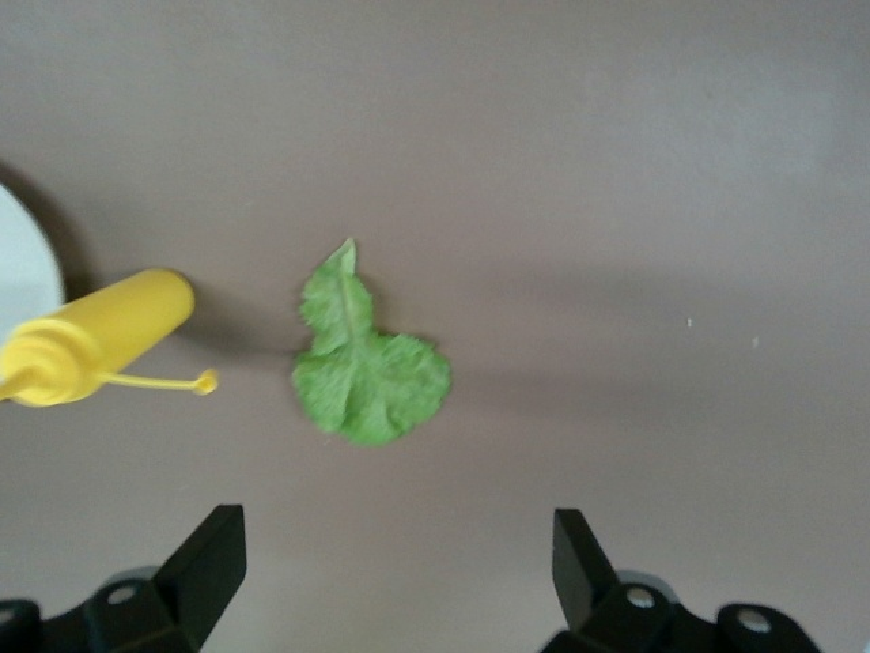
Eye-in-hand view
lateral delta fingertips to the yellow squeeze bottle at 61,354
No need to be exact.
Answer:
18 cm left
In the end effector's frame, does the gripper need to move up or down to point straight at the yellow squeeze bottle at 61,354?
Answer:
up
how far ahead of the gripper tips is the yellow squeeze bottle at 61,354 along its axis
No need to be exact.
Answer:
around 10 cm
